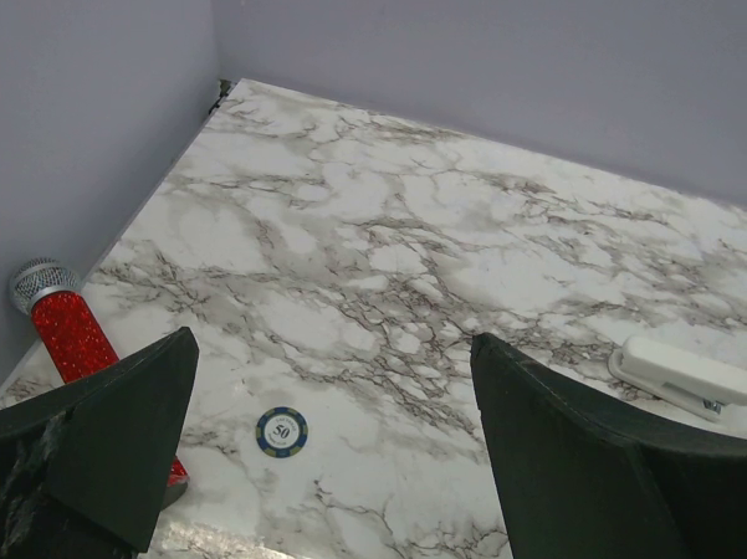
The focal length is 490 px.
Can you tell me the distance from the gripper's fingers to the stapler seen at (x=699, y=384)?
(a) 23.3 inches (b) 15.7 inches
b
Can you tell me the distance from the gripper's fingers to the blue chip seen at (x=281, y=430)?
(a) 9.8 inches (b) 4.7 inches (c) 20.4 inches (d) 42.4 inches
a
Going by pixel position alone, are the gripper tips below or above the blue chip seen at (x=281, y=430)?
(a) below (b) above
b
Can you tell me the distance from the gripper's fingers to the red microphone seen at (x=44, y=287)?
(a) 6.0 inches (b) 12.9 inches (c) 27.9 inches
b
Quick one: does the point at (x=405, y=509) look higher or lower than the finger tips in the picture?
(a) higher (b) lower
b
